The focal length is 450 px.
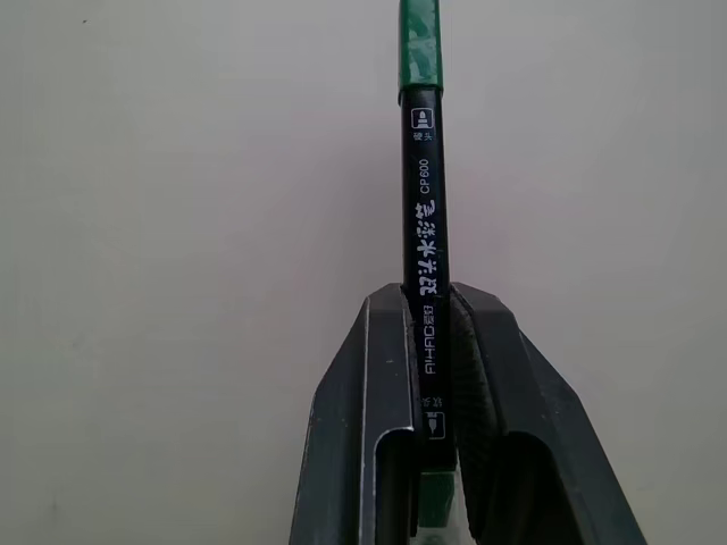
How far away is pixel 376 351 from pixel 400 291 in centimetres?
2.4

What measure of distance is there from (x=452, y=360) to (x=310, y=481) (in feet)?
0.129

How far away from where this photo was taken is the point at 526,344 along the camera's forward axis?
0.231 ft

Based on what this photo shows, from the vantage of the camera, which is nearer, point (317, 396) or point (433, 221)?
point (317, 396)

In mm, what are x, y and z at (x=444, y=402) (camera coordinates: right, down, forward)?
(17, 25, 85)

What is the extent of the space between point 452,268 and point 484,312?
3.2 cm

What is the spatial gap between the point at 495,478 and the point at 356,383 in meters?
0.023

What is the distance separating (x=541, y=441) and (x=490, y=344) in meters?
0.016

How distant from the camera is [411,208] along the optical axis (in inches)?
3.63

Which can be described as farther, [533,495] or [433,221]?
[433,221]

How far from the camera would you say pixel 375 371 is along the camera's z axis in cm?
6.6

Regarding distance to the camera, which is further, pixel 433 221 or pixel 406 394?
pixel 433 221

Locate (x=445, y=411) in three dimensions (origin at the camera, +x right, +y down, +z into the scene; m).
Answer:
(0.017, 0.026, 0.085)

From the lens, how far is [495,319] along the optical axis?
0.075 metres

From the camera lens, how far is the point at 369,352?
0.070 meters

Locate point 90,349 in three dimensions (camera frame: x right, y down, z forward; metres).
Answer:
(-0.072, 0.021, 0.119)

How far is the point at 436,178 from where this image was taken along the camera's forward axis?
92 mm

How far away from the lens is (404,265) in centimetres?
9.3

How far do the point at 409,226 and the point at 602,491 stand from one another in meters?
0.056

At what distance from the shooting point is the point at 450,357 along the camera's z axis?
8.7 cm

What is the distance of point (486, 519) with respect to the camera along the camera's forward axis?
0.066 meters
